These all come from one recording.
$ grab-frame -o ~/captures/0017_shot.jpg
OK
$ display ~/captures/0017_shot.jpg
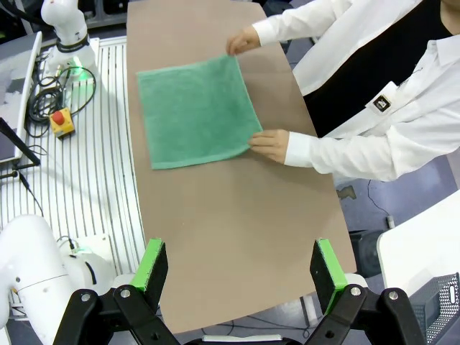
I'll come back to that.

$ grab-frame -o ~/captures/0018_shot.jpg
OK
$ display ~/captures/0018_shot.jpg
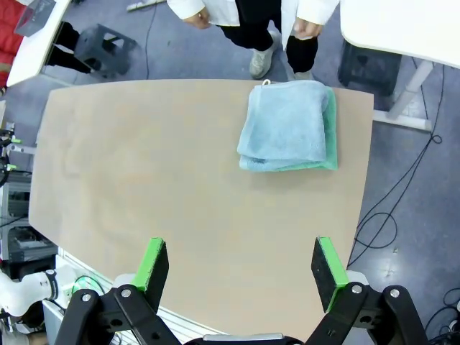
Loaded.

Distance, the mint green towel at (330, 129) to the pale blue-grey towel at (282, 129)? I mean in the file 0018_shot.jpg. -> About 3.8 in
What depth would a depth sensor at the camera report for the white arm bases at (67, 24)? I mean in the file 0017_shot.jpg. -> About 24.2 in
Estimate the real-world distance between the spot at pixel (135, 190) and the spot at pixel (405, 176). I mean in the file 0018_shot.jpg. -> About 51.8 in
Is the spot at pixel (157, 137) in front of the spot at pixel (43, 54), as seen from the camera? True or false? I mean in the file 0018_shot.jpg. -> True
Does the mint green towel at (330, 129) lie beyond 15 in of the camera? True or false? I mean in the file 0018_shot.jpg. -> True
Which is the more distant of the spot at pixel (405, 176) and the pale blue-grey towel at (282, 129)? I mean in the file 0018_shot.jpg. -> The spot at pixel (405, 176)
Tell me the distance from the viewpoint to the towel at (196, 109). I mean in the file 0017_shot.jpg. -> About 30.1 in
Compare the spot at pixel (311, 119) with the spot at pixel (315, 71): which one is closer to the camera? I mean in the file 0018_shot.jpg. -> The spot at pixel (311, 119)
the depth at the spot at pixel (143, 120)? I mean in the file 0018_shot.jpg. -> About 26.8 in
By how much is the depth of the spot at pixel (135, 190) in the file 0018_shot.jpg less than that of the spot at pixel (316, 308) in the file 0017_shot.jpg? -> 34.1 in
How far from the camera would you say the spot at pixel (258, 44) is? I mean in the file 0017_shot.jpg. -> About 29.1 in
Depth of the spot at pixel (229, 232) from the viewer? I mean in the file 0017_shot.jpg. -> About 26.6 in
